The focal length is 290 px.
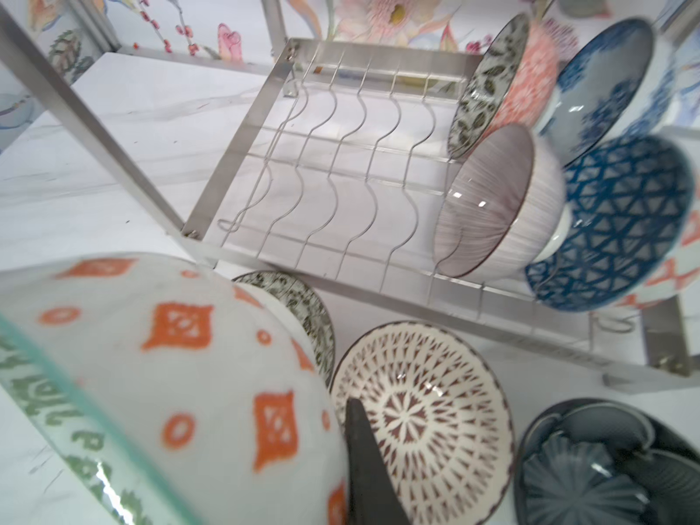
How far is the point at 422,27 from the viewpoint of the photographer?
0.379 m

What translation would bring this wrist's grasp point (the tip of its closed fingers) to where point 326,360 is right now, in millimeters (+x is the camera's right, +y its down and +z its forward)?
(-8, 19, 115)

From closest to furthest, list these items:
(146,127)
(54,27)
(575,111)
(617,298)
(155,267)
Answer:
(155,267) < (617,298) < (575,111) < (146,127) < (54,27)

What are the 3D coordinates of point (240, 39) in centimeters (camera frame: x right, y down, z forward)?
(-18.2, -34.6, 45.3)

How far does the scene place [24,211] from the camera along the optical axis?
0.343 m

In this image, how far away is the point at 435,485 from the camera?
0.207 m

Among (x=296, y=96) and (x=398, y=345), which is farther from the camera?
(x=296, y=96)

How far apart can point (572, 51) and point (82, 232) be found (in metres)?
0.628

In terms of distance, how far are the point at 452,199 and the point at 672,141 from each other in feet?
0.441

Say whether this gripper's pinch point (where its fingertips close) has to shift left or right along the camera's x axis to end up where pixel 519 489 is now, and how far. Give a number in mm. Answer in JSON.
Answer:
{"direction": "right", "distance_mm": 105}

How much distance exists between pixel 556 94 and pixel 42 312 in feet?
1.101

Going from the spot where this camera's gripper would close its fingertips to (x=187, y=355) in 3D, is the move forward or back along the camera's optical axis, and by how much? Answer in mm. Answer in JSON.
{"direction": "back", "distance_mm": 44}

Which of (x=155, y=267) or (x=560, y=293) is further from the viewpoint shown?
(x=560, y=293)

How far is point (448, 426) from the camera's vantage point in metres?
0.228

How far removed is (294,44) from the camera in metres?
0.360

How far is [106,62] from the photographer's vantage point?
1.545 ft

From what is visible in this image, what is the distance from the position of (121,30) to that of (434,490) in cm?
79.0

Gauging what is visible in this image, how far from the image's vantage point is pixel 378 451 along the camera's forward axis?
0.074 metres

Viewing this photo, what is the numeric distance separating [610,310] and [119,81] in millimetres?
678

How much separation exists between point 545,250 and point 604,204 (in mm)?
69

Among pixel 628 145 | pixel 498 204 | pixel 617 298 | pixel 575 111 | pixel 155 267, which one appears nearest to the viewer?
pixel 155 267

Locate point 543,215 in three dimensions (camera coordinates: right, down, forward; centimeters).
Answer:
(11.3, -2.7, 18.3)

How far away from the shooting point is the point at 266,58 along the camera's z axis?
0.467 m

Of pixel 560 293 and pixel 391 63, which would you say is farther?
pixel 391 63

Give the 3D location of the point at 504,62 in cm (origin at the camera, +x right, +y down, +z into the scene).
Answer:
(15.3, -18.7, 29.8)

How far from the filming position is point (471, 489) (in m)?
0.195

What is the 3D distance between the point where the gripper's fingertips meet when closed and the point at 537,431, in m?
0.168
